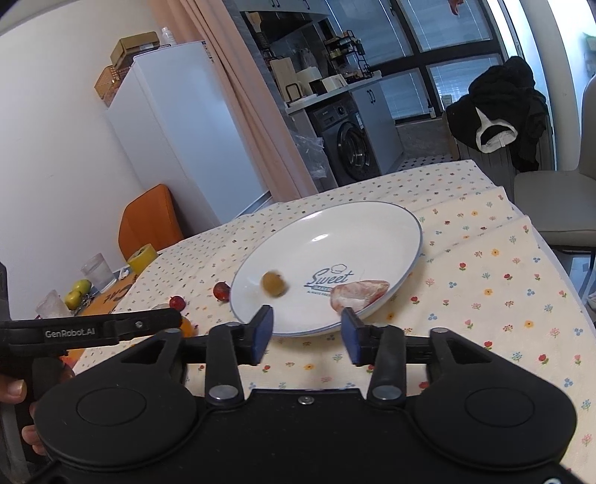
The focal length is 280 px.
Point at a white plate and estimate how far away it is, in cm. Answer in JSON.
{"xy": [357, 241], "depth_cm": 32.7}
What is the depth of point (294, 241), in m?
0.361
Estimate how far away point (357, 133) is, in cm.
192.7
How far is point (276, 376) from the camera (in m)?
0.216
